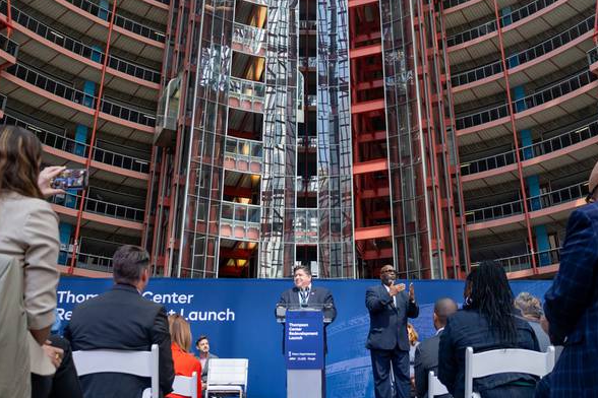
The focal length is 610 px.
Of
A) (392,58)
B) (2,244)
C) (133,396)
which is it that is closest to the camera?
(2,244)

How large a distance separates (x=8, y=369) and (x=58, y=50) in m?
29.9

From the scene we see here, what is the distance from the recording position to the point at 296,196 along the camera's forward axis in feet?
80.6

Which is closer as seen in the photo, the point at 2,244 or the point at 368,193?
the point at 2,244

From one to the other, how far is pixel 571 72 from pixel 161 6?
20982mm

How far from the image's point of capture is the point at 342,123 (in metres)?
25.3

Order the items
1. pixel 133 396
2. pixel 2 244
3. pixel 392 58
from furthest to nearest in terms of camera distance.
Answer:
pixel 392 58 > pixel 133 396 > pixel 2 244

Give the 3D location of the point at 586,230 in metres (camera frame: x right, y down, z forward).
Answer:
(1.11, 0.12, 2.37)

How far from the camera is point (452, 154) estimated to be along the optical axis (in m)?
29.9

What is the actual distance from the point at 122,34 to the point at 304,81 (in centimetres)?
1059

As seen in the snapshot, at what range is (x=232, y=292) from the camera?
11344 millimetres

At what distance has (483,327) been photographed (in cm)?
351

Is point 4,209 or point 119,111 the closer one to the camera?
point 4,209

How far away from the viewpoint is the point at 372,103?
28349 mm

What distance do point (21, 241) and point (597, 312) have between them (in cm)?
217

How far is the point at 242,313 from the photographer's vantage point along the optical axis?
11208 millimetres

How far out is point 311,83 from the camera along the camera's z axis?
26.9m

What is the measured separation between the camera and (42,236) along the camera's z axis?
230 cm

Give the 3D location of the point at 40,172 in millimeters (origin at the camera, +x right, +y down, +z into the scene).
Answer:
(-1124, -117, 2661)

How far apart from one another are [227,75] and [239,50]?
1448 millimetres

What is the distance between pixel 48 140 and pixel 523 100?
2265 centimetres

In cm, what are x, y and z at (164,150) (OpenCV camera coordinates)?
(-654, -235, 2973)

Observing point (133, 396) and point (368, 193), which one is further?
point (368, 193)
